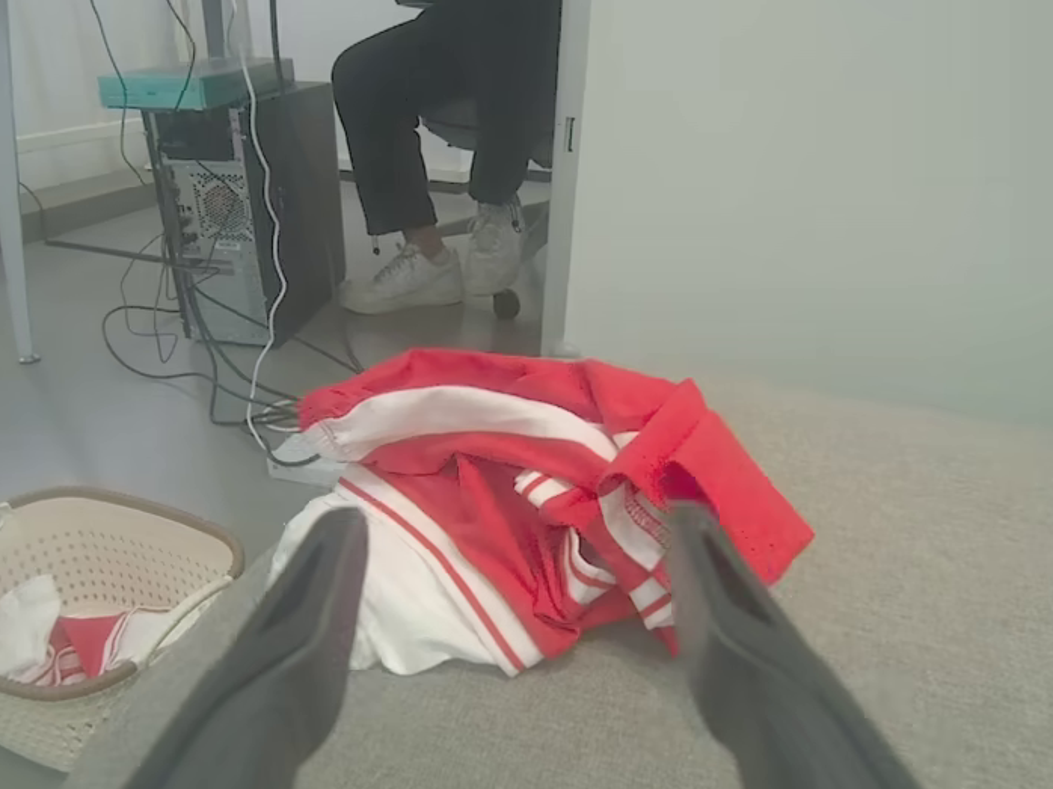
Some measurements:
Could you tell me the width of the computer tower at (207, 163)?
roughly 36.3cm
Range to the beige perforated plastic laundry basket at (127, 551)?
roughly 82.1cm
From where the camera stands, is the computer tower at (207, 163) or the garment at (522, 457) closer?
the garment
